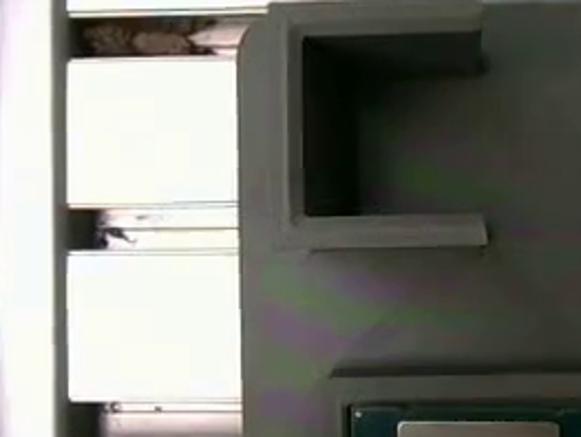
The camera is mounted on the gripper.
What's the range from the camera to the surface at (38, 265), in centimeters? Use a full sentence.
The distance between the lens and the surface at (38, 265) is 19.1 centimeters.

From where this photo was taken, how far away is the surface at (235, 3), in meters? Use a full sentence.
The camera is separated from the surface at (235, 3) by 0.184 meters.

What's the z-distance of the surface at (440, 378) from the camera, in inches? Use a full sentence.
The camera sees the surface at (440, 378) at a depth of 6.4 inches.

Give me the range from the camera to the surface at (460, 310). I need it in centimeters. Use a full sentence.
The estimated depth of the surface at (460, 310) from the camera is 16.8 centimeters.

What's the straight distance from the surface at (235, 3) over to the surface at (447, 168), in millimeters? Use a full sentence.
Measured in 3D, the distance from the surface at (235, 3) to the surface at (447, 168) is 56 millimeters.

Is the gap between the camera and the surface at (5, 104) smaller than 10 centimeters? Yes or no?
no

